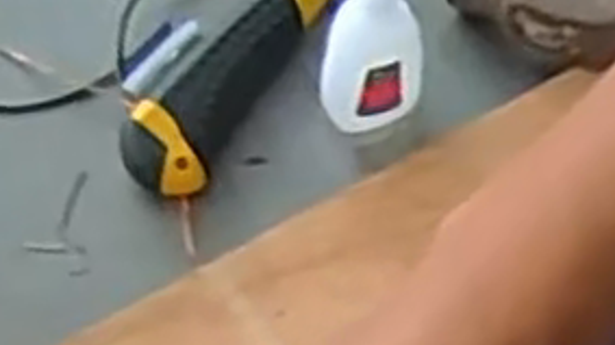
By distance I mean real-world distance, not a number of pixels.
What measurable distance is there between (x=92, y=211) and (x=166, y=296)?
0.063 meters

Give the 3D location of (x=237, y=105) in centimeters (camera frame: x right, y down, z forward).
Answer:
(-3.0, -2.9, 66.6)

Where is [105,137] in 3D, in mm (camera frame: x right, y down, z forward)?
(-87, -15, 659)

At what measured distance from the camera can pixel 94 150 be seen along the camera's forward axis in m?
0.657

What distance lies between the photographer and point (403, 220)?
24.63 inches

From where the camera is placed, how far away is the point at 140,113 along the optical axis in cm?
64.6

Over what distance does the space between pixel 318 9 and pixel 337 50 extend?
0.202 feet

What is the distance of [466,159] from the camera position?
2.122 feet

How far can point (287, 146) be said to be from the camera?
66.7 cm

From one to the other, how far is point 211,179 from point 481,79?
0.142 metres

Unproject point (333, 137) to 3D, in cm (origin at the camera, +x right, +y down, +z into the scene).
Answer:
(1.1, -1.5, 67.5)

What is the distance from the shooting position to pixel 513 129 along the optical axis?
654 mm

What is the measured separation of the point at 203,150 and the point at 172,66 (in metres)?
0.049

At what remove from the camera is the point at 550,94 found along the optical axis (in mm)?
662

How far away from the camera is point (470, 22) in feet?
2.323

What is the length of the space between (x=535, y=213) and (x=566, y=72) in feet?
0.902

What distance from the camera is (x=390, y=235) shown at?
2.037 ft
